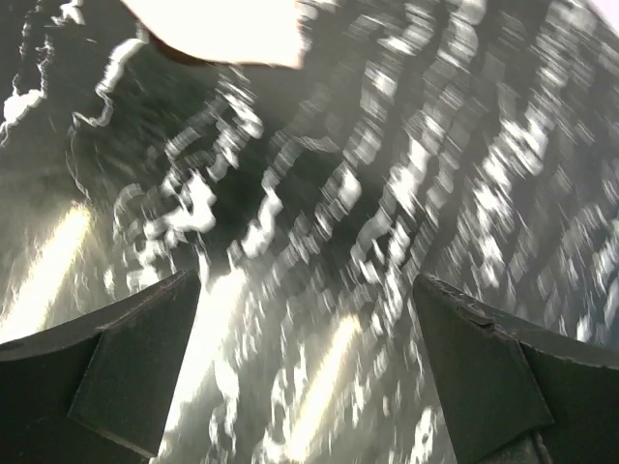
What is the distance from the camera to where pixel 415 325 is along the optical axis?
1.191ft

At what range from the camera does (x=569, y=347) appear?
7.2 centimetres

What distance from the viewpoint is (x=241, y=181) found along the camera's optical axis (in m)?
0.292

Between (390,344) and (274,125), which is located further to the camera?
(390,344)

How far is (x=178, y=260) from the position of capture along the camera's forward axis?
278 millimetres

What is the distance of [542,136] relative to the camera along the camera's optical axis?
0.413 meters

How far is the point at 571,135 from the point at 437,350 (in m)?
0.433

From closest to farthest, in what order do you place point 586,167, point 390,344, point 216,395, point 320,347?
point 216,395 → point 320,347 → point 390,344 → point 586,167

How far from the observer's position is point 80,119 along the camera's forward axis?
9.79 inches

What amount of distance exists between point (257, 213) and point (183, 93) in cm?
10.3

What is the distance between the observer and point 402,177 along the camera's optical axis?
34.7 centimetres

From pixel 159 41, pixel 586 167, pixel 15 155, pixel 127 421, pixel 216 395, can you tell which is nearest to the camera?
pixel 127 421

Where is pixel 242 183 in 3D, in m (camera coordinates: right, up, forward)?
(-0.053, 0.041, 0.292)

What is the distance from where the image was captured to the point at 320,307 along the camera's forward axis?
1.063 feet

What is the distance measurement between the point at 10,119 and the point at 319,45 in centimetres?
22.5

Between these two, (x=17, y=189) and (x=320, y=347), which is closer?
(x=17, y=189)

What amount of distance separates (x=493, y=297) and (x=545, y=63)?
0.859 feet

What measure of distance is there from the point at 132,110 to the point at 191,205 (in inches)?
2.98

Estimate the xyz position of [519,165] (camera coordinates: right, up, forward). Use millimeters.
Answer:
(225, 75, 402)

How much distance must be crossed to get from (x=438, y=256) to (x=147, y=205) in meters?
0.265

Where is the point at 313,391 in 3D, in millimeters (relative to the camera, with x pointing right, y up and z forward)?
(3, -135, 327)

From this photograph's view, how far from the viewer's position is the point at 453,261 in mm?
376

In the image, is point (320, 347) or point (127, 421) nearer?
point (127, 421)
